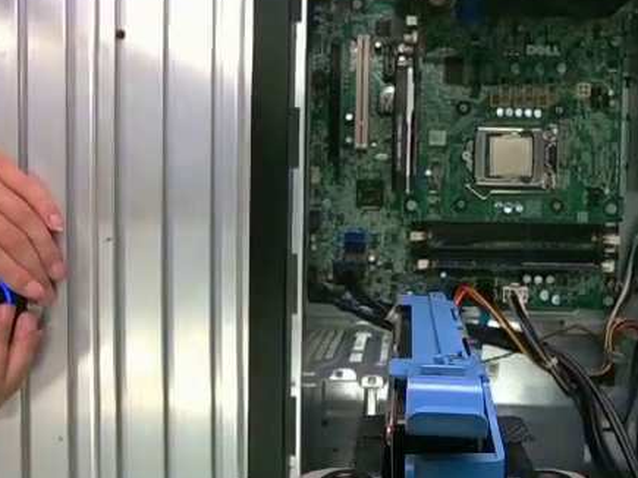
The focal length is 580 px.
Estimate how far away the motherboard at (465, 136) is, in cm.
45.4
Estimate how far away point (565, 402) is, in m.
0.480
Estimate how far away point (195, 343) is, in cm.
47.8
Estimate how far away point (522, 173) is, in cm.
45.2
